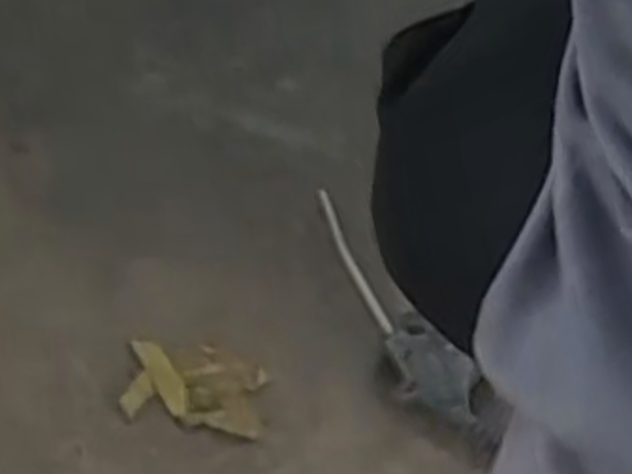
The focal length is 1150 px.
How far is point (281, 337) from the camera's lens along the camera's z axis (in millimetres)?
680

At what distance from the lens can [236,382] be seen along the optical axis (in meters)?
0.673

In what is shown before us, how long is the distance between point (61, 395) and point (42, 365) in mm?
21

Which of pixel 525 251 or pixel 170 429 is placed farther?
pixel 170 429

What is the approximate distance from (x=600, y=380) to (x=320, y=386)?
0.417 m

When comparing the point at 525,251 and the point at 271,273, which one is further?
the point at 271,273

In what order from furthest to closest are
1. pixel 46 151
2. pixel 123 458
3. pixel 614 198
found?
pixel 46 151, pixel 123 458, pixel 614 198

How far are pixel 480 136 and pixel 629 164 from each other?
4.67 inches

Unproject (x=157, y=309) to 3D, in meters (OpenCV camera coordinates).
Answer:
(-0.093, 0.042, 0.682)

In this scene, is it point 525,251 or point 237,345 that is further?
point 237,345

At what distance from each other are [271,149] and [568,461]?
467mm

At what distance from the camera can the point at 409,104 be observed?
348 millimetres

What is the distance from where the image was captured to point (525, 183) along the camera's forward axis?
41.5 cm

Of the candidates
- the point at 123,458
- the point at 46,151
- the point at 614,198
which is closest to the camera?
the point at 614,198

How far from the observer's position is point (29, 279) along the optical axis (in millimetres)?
681

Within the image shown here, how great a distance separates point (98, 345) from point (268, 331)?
0.099m

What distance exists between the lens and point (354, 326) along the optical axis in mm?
704

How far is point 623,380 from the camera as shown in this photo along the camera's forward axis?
0.268m

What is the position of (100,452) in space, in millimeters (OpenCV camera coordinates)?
(-122, 122, 664)

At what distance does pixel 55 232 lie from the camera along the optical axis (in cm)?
69.5

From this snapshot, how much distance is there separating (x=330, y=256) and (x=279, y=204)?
0.046 metres

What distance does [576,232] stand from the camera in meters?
0.277

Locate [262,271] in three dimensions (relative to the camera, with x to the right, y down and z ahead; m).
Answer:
(-0.032, 0.021, 0.685)
